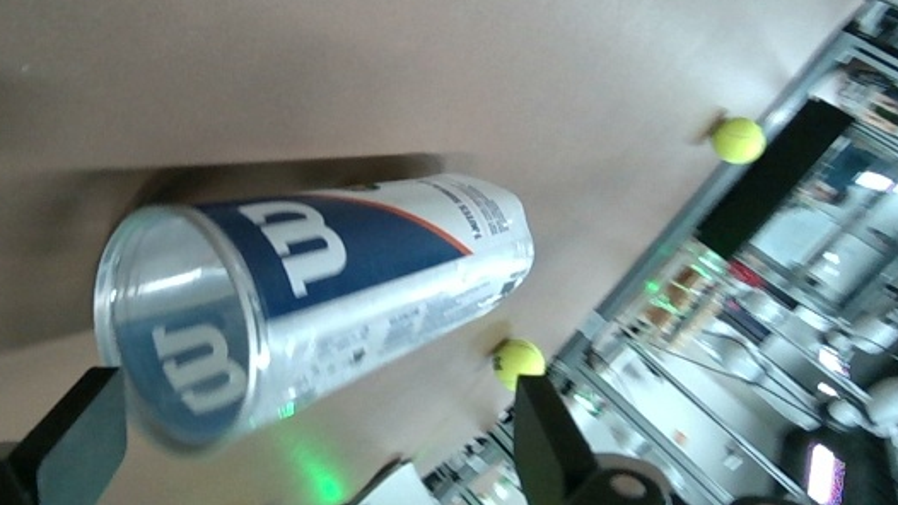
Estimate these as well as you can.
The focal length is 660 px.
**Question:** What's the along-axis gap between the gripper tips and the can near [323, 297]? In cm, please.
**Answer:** Ignoring sideways offset, the can near [323, 297] is ahead of the fingertips along the approach axis by 3.1cm.

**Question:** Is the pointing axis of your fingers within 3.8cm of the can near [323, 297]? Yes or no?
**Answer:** Yes.

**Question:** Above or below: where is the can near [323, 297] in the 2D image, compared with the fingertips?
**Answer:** In the 2D image, the can near [323, 297] is above the fingertips.

